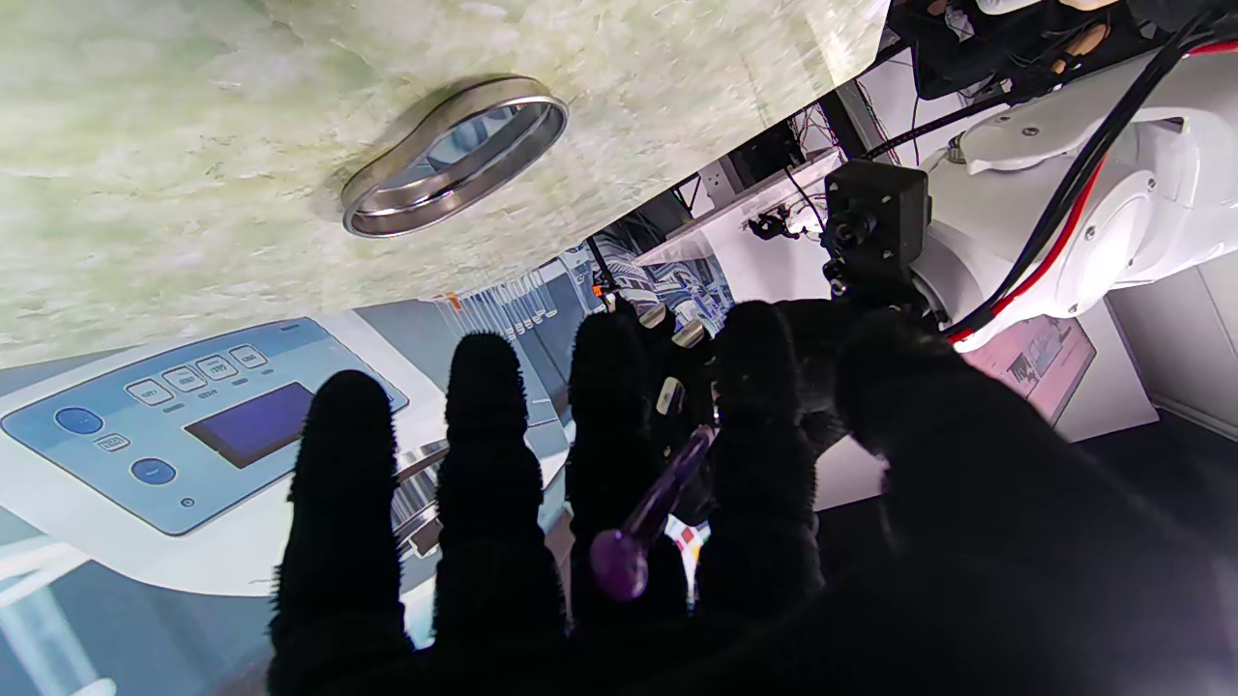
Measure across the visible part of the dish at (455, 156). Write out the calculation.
True size ≈ 17.2 cm
Opposite edges: (343, 215), (548, 91)
Size in the image = √((548 - 343)² + (215 - 91)²) = 240 px
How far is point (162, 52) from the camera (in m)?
0.210
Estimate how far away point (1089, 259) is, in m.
0.241
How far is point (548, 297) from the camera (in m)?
1.258
